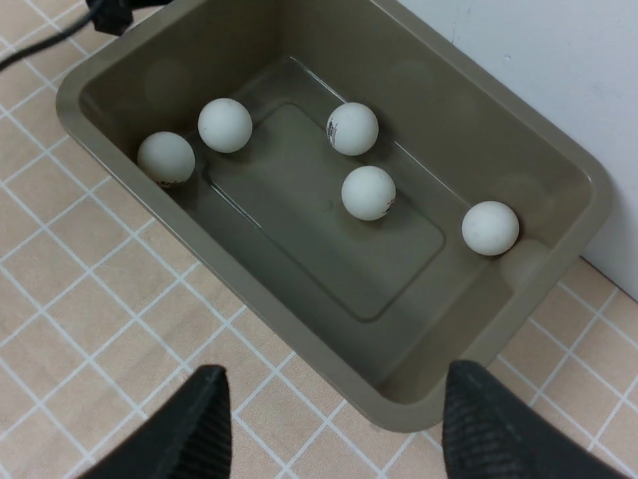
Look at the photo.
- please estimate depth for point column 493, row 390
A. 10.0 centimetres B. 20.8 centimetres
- A.
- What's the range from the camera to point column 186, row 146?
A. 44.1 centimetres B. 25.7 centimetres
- A.
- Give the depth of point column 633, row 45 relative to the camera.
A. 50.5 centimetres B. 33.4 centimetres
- B.
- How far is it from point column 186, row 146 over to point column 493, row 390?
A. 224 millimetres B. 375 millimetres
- B.
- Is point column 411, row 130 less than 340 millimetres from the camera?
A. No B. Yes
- A.
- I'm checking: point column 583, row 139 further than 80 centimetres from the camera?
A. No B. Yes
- A.
